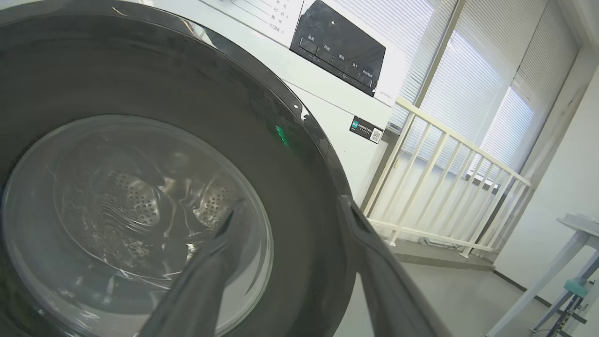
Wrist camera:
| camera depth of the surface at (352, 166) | 36 centimeters |
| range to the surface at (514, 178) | 186 centimeters |
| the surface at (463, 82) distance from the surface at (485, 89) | 23 centimeters |
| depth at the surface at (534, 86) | 161 centimeters |
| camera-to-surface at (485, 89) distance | 147 centimeters |
